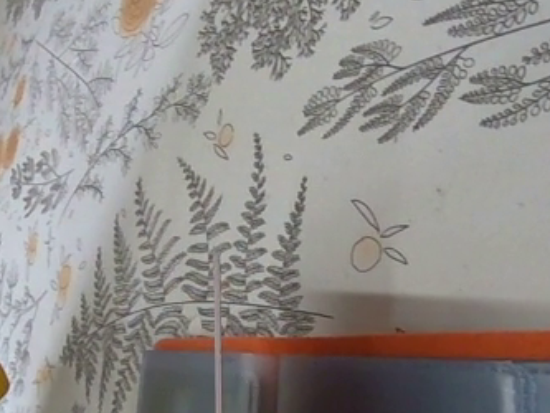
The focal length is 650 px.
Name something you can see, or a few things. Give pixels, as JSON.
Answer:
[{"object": "single card", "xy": [218, 364]}]

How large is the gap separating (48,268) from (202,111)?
0.14m

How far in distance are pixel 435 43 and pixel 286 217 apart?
0.176 ft

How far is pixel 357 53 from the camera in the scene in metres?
0.16

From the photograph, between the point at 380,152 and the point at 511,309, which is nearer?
the point at 511,309

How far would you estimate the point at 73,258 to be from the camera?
27.8cm

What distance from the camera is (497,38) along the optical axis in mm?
128

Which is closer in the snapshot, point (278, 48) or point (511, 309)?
point (511, 309)

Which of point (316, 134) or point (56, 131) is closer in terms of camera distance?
point (316, 134)

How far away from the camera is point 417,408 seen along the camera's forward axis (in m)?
0.11

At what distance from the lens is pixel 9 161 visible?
15.92 inches

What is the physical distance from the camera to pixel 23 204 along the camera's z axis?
35.8 cm

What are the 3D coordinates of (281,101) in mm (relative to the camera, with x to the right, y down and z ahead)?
(1, -28, 180)

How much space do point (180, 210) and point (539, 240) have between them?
124mm

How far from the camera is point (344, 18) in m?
0.17

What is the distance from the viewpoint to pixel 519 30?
125 millimetres

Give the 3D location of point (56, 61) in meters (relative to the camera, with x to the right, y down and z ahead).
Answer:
(-0.123, -0.082, 0.362)

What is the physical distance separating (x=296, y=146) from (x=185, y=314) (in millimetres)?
63
